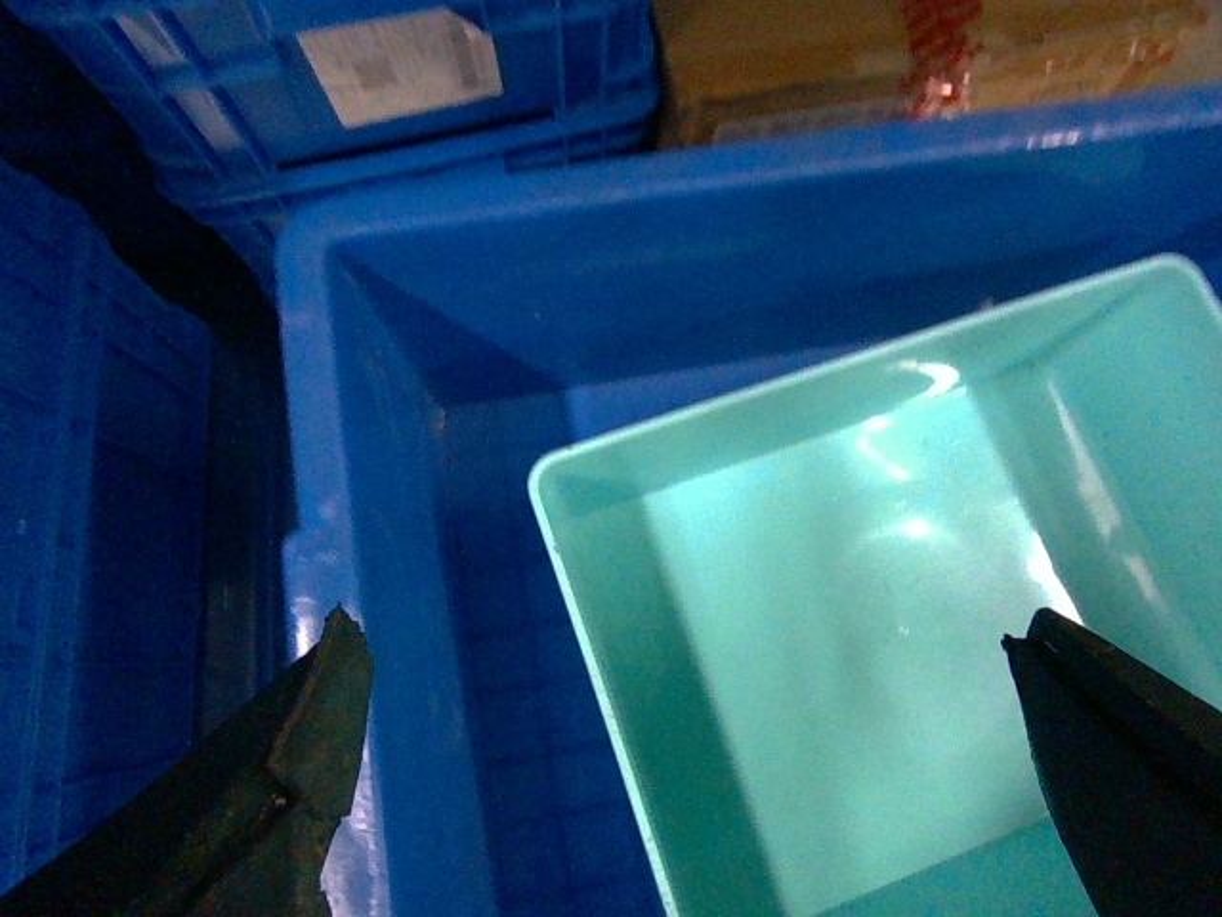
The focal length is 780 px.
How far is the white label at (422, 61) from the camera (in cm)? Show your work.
Real size ≈ 9.3 cm
Edges: (319, 82), (493, 47)
Size in pixels = √((493 − 319)² + (82 − 47)²) = 177 px
Depth = focal length × real size ÷ size in pixels = 780 × 9.3 ÷ 177 = 41.0 cm
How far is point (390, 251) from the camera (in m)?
0.270
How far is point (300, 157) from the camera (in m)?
0.457
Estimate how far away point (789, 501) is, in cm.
41.8
